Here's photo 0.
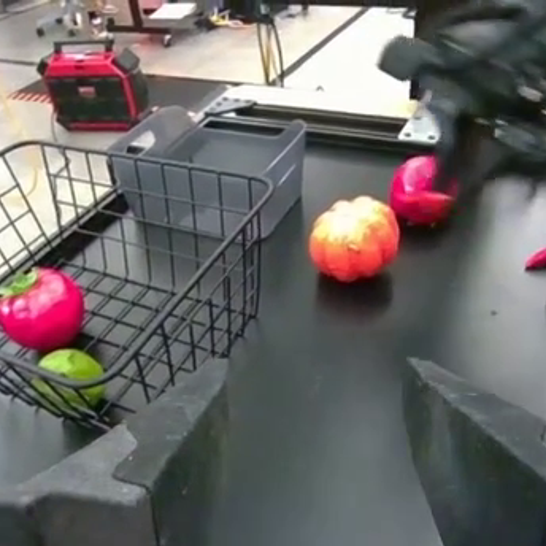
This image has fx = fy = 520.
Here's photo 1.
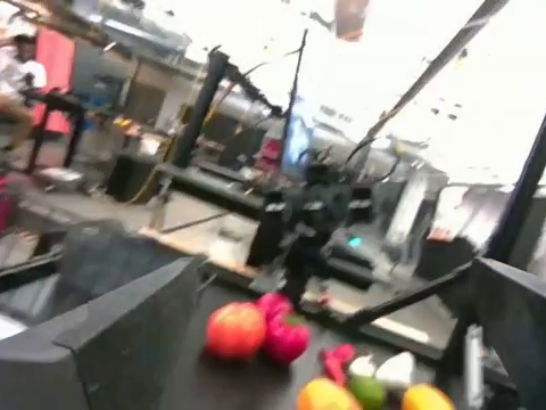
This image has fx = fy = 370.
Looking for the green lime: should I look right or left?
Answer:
right
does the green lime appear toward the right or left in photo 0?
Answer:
left
